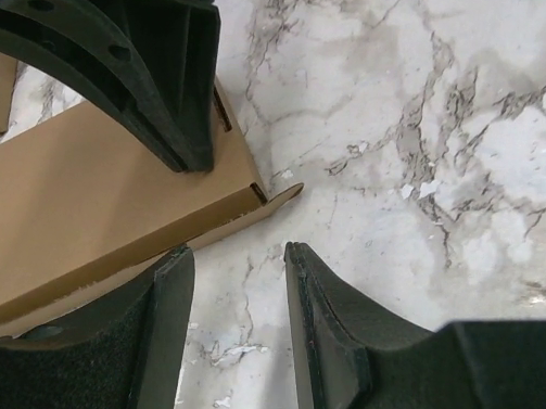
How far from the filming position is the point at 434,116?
9.52 inches

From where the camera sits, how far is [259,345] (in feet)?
0.676

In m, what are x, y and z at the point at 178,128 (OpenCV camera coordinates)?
(-0.044, -0.035, 0.196)

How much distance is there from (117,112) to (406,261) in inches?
6.00

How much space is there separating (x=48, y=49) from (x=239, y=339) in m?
0.153

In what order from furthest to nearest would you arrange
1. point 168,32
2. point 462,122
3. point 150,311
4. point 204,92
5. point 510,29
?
point 510,29 > point 462,122 > point 204,92 > point 168,32 > point 150,311

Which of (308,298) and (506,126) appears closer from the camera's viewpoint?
(308,298)

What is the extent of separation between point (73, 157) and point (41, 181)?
0.94 inches

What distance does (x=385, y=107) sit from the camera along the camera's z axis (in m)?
0.255

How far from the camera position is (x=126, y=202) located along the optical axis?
0.752 feet

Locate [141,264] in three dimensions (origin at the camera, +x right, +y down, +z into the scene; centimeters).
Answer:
(-7.0, 3.2, 22.4)

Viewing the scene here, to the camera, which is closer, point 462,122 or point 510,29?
point 462,122

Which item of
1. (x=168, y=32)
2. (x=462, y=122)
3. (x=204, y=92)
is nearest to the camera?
(x=168, y=32)

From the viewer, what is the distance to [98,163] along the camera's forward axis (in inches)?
9.81

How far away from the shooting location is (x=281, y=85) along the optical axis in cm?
29.0

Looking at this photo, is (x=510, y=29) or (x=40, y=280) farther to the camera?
(x=510, y=29)

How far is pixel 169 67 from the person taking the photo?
191 millimetres

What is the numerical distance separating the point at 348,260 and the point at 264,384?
0.071m

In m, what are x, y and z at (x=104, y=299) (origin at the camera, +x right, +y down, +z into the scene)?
(-0.037, 0.021, 0.092)

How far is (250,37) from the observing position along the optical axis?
325 millimetres

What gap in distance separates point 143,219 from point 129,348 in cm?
15.3

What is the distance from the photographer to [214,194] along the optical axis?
0.218m
